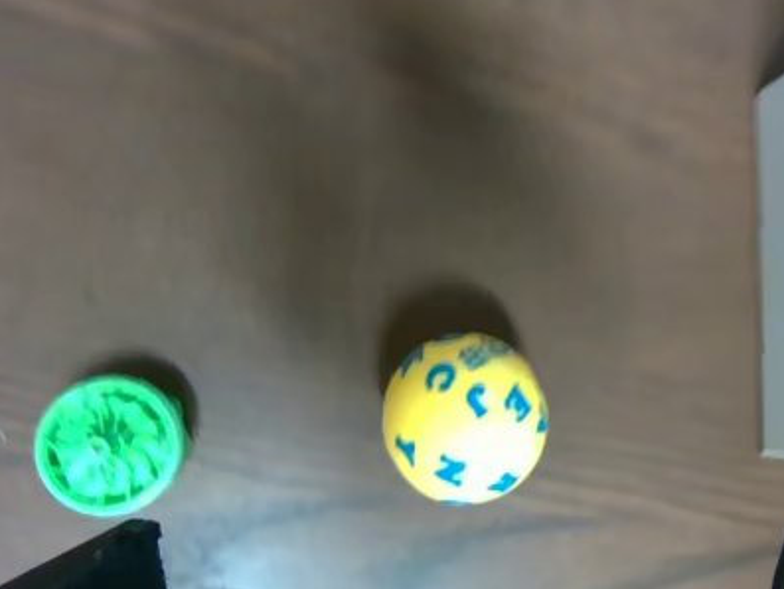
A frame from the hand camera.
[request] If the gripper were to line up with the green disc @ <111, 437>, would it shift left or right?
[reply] left
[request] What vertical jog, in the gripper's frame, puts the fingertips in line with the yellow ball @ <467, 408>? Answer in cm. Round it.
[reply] 5 cm down
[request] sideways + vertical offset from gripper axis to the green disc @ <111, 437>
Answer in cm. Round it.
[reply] 13 cm left / 7 cm down
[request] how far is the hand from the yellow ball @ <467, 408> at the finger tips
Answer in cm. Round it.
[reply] 13 cm
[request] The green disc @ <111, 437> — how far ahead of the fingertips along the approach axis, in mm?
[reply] 127 mm
